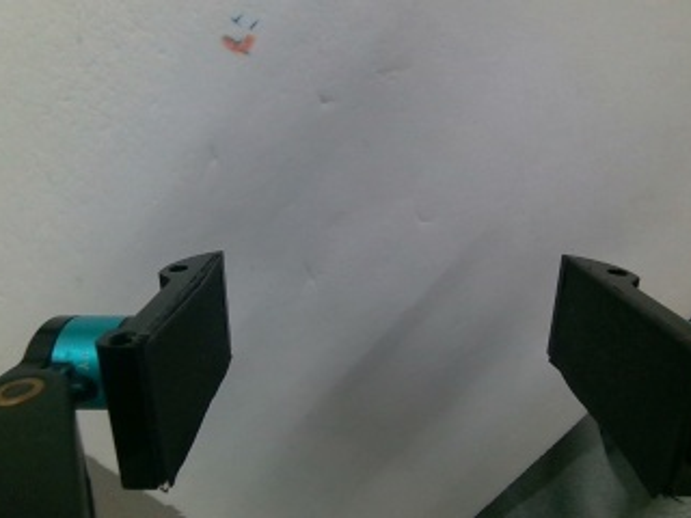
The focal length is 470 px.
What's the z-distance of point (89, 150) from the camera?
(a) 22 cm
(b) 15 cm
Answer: b
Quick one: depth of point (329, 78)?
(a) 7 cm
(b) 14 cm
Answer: b
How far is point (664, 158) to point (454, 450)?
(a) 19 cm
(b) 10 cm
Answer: b
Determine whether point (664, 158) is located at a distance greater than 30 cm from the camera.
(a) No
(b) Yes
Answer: a
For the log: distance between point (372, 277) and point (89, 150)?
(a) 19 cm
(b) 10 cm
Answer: b
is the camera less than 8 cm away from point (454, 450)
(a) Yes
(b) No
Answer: b
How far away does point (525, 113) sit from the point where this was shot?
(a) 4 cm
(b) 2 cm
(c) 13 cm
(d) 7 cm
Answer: c
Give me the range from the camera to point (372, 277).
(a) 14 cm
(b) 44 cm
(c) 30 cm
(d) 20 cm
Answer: a
